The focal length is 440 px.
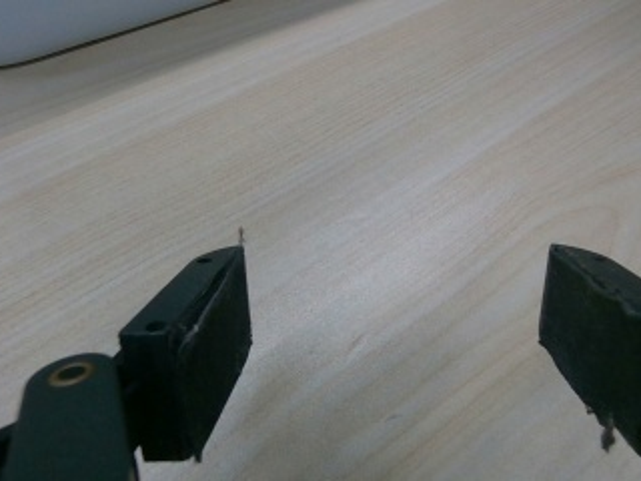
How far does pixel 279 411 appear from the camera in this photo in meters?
0.118

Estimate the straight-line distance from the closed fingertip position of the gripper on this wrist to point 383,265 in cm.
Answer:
2.8

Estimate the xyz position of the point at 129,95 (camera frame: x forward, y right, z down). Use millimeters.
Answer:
(178, -75, -57)

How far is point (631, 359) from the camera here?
0.206 feet

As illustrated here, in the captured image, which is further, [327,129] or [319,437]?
[327,129]

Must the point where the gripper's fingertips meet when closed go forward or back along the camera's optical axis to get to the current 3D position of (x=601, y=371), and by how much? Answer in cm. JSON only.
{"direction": "back", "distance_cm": 4.2}

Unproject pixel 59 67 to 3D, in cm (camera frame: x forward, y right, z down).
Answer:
(18.6, -10.5, -7.0)

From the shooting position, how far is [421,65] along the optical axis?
0.190 metres

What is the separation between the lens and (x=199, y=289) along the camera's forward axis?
79 millimetres

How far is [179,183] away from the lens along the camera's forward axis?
0.156 m

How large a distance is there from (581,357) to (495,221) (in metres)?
0.079

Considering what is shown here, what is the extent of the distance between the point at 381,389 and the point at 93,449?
83 millimetres

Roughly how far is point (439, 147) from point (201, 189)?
90mm

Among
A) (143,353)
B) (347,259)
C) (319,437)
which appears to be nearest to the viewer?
(143,353)

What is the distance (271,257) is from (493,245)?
0.245 ft

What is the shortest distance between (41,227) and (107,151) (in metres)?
0.035

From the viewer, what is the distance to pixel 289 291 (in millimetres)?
136

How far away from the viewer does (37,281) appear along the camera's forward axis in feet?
0.453

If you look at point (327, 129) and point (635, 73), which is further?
point (635, 73)

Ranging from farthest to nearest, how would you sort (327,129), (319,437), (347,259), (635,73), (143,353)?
(635,73) → (327,129) → (347,259) → (319,437) → (143,353)

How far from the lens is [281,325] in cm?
13.0

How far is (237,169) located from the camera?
0.160m

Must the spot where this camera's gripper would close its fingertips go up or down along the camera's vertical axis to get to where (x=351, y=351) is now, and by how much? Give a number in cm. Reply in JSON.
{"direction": "down", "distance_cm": 2.5}

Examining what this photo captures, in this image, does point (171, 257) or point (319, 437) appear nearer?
point (319, 437)

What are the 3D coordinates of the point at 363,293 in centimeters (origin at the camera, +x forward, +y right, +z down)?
(13.5, 1.4, 1.7)

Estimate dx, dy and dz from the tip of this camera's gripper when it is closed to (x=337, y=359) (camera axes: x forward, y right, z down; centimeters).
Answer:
(1.3, -1.6, 2.7)
